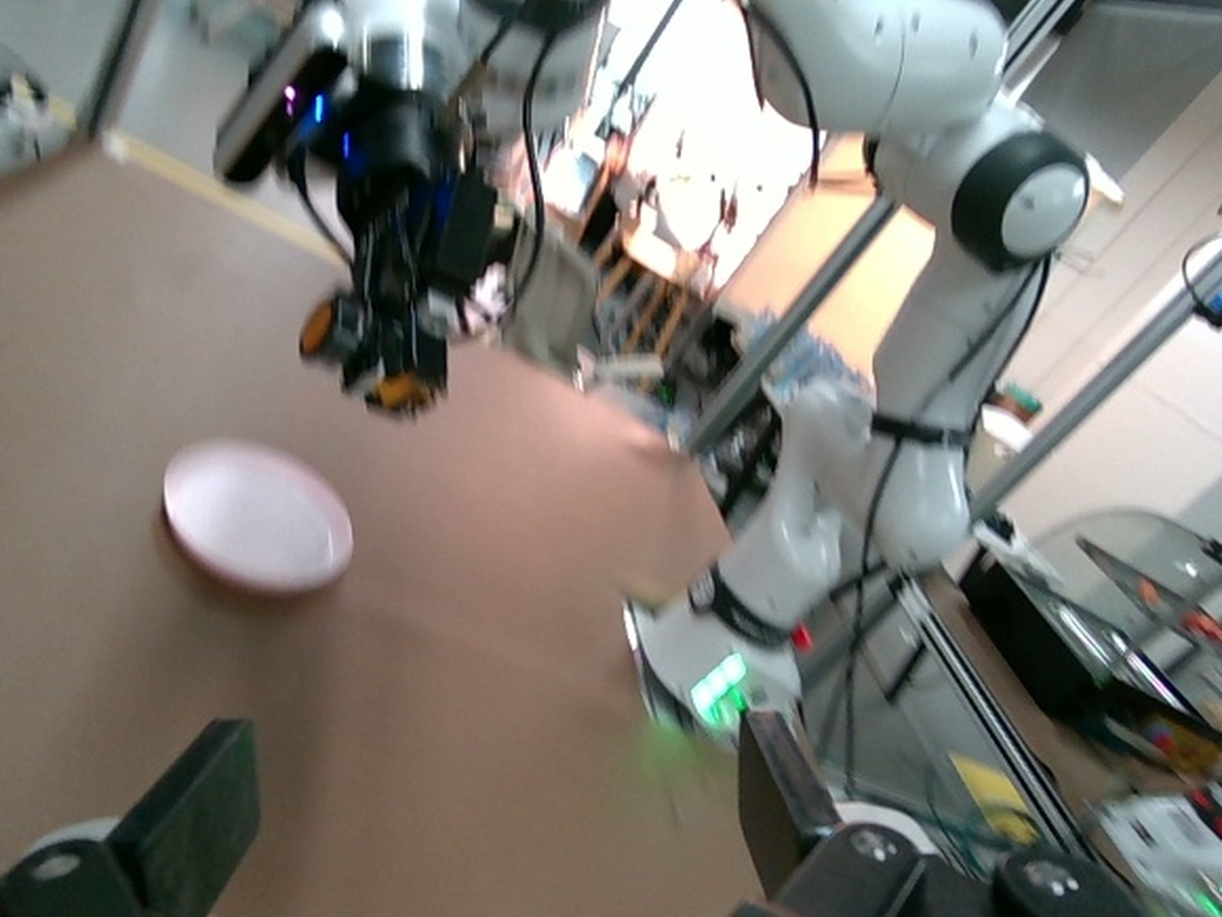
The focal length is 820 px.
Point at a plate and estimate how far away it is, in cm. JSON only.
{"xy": [255, 515], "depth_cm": 81.5}
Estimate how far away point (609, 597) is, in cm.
107.0
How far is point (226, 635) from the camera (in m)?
0.692
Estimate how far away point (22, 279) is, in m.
0.927
